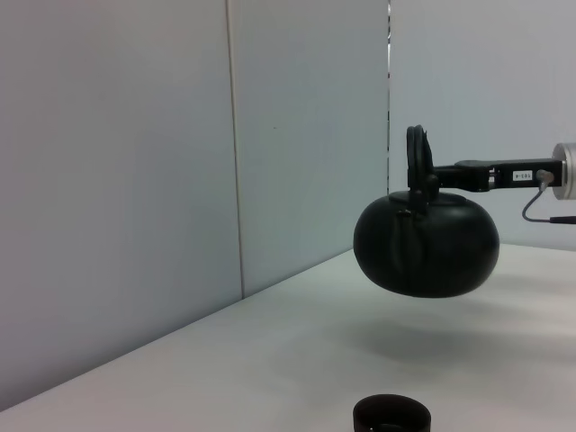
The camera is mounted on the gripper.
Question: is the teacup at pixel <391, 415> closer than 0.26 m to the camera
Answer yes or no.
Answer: No.

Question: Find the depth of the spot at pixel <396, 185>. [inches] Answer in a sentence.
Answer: Along the camera's viewing axis, the spot at pixel <396, 185> is 39.0 in out.

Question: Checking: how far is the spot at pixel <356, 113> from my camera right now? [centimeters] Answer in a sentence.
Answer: The range from the camera to the spot at pixel <356, 113> is 88.0 cm.

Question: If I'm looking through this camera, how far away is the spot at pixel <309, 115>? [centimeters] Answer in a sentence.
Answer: Along the camera's viewing axis, the spot at pixel <309, 115> is 77.2 cm out.

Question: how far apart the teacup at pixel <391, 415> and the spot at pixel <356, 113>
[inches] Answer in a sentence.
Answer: The actual distance between the teacup at pixel <391, 415> and the spot at pixel <356, 113> is close to 22.8 in.

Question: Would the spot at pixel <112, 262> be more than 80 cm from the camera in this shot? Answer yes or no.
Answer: No.

